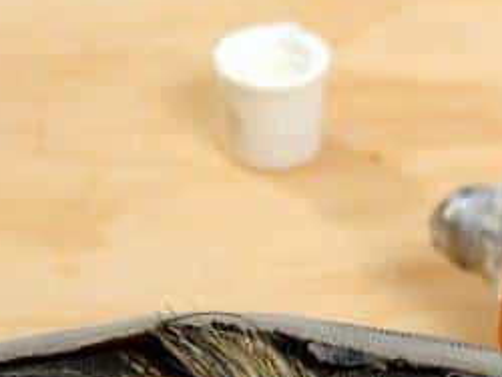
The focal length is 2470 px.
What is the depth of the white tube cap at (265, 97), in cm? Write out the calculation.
Opposite edges: (271, 23), (271, 172)
Actual size: about 2.8 cm
Size in the image = 172 - 23 = 149 px
Depth = focal length * actual size / size in the image = 2470 * 2.8 / 149 = 46.4 cm
